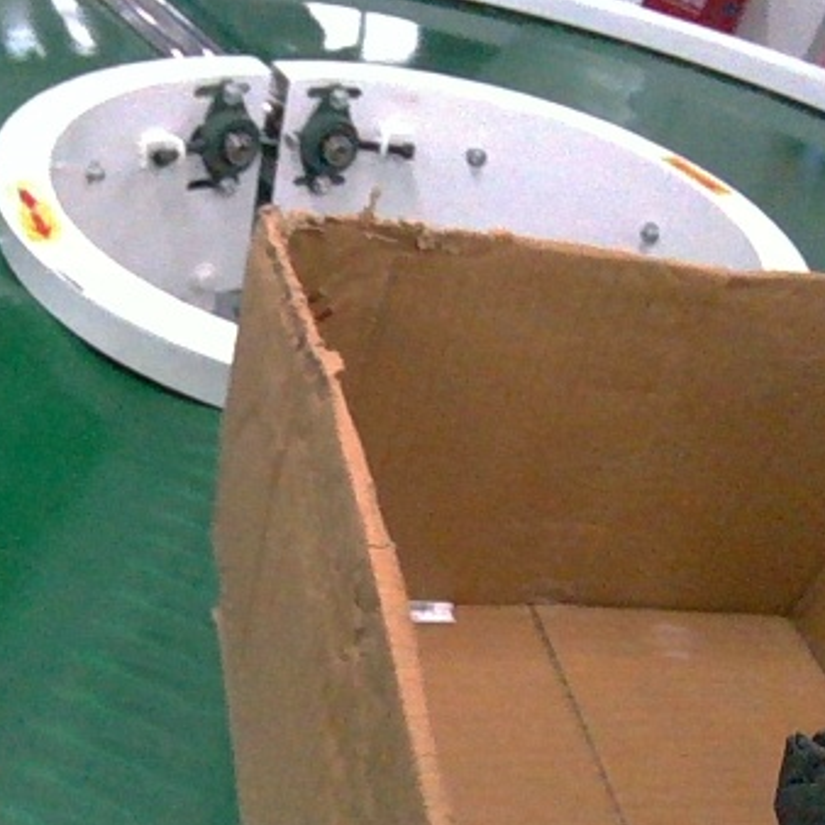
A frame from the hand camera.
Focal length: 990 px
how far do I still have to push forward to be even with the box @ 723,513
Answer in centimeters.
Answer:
32.9cm
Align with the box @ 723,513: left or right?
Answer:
right
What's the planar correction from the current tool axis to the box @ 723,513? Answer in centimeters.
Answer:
19.1cm to the right / 14.6cm down
